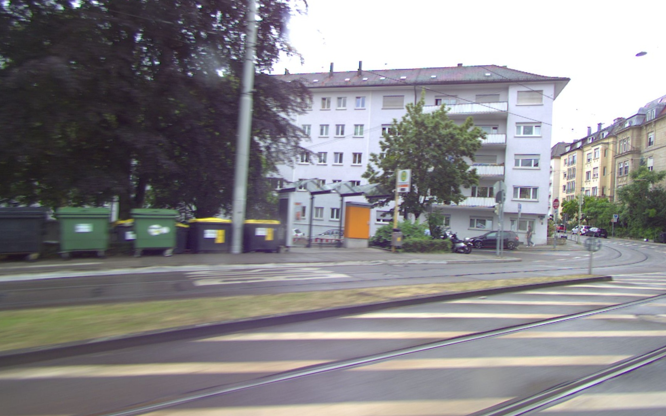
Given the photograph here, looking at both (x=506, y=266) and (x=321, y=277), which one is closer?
(x=321, y=277)

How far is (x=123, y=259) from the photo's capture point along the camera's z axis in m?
11.5

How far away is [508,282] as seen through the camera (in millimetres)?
8800

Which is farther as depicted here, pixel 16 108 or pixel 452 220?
pixel 452 220

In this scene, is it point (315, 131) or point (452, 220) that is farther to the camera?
point (315, 131)

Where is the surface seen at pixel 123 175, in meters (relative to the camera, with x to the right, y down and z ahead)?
(-7.11, -1.04, 13.60)

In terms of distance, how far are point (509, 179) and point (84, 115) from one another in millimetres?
33893

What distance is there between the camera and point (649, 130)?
2352 inches

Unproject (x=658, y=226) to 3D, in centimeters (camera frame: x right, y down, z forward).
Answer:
(4383, 244, 5332)

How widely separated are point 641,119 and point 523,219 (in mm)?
40895

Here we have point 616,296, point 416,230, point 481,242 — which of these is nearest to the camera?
point 616,296

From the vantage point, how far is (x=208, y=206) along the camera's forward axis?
16799 mm

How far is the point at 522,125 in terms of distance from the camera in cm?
4010

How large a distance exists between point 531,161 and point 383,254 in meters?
26.9

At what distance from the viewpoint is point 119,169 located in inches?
569

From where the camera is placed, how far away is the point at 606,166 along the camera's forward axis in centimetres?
7164

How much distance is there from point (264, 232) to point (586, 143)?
3325 inches

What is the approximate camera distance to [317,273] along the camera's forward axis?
10710 millimetres

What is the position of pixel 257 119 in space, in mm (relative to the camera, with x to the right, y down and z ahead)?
(-2910, -3258, 15343)

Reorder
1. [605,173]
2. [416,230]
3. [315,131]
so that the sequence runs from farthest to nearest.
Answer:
1. [605,173]
2. [315,131]
3. [416,230]

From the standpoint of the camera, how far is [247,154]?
56.5ft

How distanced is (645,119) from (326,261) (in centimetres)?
6920

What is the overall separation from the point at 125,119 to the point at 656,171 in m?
66.4
